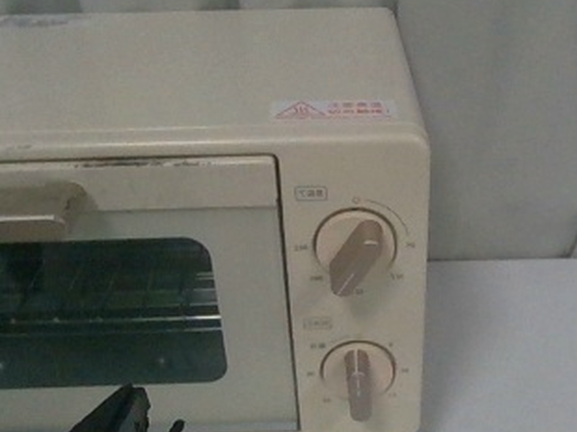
For a two-finger grasp, how wide is one of the knobs? -> 34 mm
